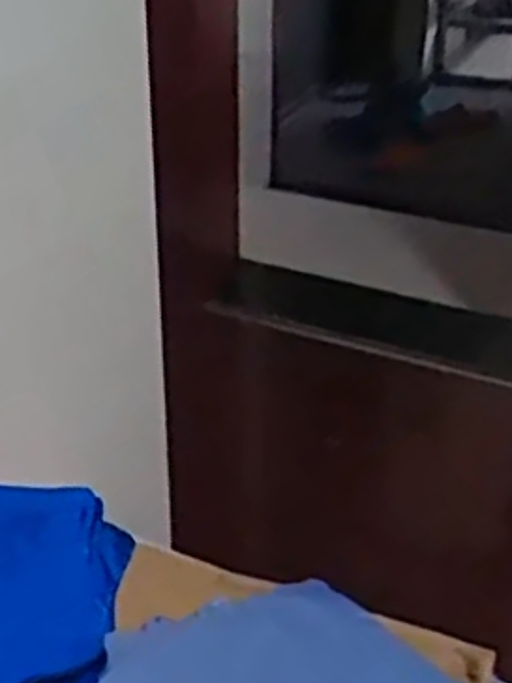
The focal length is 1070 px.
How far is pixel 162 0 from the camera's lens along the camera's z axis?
245.8 cm

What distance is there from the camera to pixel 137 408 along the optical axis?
1.53 m

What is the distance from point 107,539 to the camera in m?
0.71

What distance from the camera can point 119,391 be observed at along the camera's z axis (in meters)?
1.51

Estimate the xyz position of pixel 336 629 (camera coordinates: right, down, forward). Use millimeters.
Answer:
(49, 178, 658)

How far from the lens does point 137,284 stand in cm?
145.0

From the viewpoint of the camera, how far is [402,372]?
9.069 feet

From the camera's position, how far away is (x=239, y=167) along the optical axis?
2945 millimetres

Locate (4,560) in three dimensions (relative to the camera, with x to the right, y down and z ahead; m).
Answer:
(-0.167, 0.145, 0.691)

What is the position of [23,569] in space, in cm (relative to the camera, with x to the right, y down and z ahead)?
(-15.2, 14.9, 68.1)

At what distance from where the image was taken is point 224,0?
2428 millimetres

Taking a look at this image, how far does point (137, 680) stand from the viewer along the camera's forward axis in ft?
2.04
